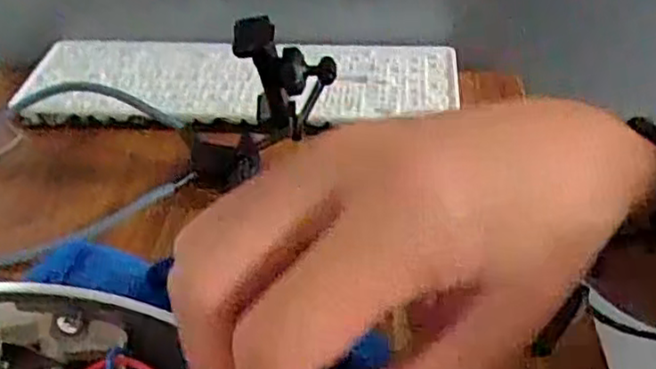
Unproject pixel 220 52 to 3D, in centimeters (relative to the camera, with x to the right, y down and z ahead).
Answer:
(-12.0, -14.8, 77.4)

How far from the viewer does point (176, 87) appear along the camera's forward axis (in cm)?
72.1

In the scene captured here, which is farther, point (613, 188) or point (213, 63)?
point (213, 63)

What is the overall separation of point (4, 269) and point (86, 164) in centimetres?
16.6

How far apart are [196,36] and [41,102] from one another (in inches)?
13.26

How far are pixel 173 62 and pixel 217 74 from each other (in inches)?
2.40

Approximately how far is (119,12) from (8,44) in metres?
0.27

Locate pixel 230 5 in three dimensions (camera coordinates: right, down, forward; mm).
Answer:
(-120, -222, 859)

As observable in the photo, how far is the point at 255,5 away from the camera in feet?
2.76

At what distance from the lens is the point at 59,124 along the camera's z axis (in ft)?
2.33

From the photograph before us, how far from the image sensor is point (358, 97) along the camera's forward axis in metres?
0.69

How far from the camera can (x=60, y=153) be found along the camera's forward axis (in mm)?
683

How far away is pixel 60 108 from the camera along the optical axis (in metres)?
0.69

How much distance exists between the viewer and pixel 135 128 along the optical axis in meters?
0.70

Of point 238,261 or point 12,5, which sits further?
point 12,5

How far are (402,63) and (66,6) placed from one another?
60.3cm

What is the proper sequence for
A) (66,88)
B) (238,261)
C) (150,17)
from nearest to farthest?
1. (238,261)
2. (66,88)
3. (150,17)

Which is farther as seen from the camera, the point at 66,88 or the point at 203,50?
the point at 203,50

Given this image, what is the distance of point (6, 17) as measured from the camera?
1125mm

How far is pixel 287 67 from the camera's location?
47.7cm

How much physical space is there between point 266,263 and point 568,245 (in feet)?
0.28

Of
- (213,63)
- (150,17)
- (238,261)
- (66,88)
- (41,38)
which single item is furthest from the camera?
(41,38)

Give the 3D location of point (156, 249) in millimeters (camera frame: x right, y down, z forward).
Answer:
(-150, 57, 608)
